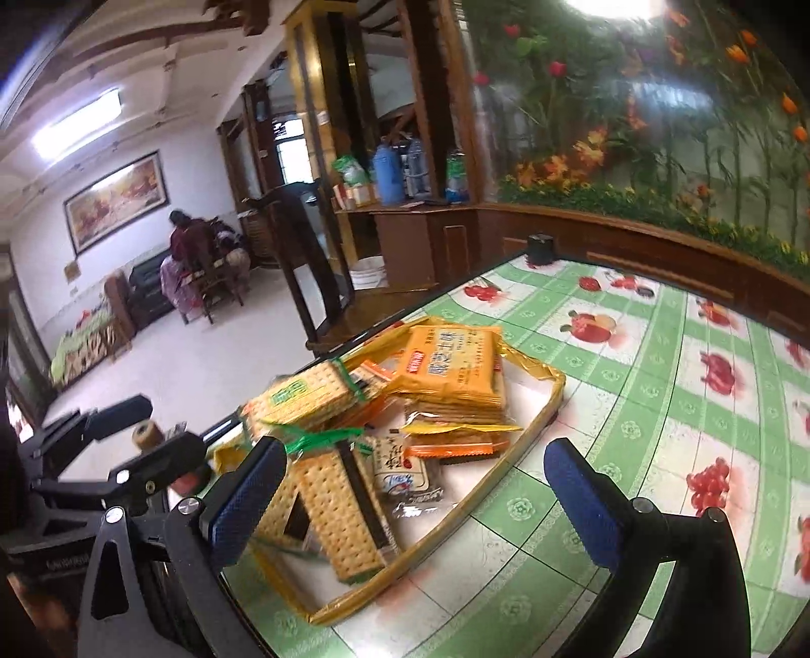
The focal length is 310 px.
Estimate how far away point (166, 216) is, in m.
3.186
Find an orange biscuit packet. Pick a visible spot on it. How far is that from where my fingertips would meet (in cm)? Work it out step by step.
Where the fingertips would meet: pixel (415, 434), depth: about 12.9 cm
Orange biscuit packet: pixel (448, 362), depth: about 22.2 cm
Forward = object depth - fingertip depth = 22.2 - 12.9 = 9.3 cm
Right of the fingertips: about 2.4 cm
Down from the fingertips: about -2.7 cm
Total distance = sqrt(forward^2 + right^2 + down^2) = sqrt(9.3^2 + 2.4^2 + (-2.7)^2) = 10.0 cm
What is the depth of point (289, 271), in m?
0.868
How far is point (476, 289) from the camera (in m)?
0.515
